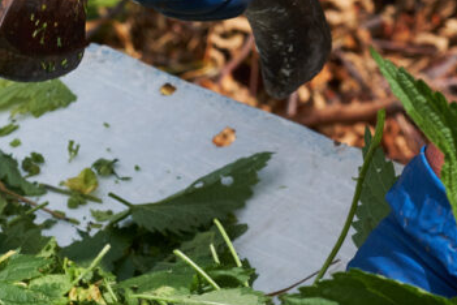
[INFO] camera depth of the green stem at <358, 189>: 28.1 inches
